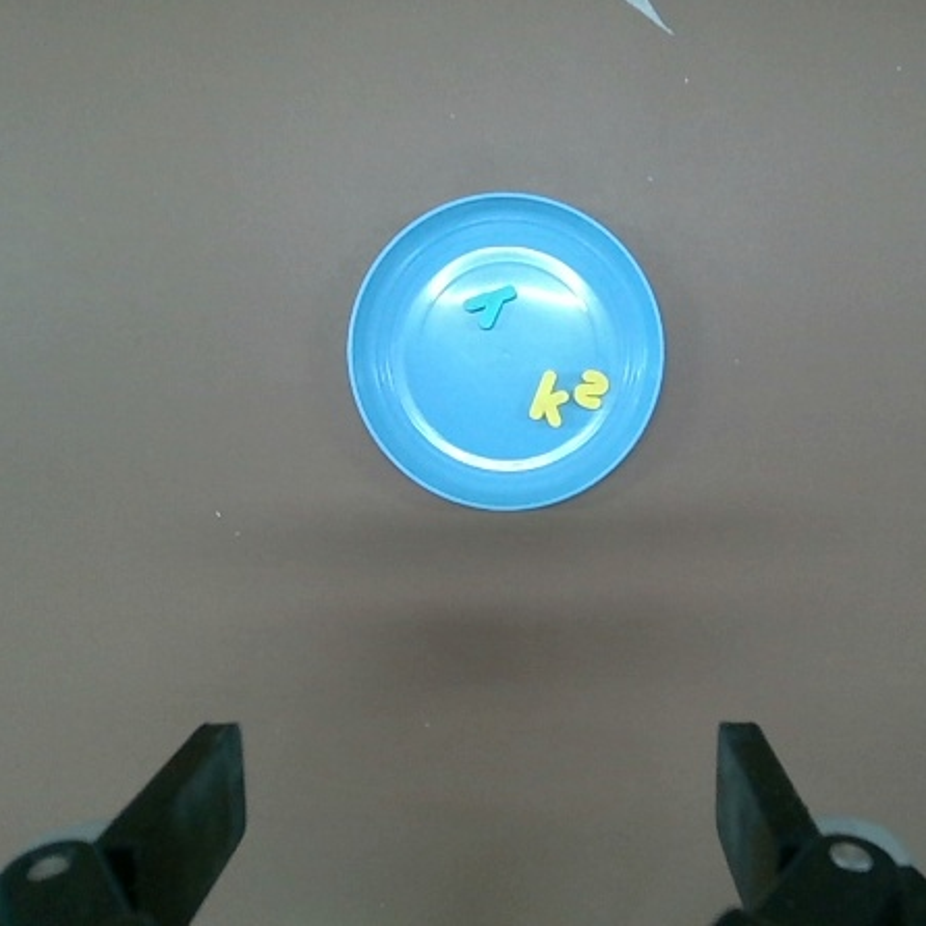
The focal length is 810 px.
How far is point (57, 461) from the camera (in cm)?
53.6
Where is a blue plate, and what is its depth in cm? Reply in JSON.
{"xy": [507, 349], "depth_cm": 52.2}
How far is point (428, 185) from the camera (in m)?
0.516
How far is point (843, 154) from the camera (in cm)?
51.4
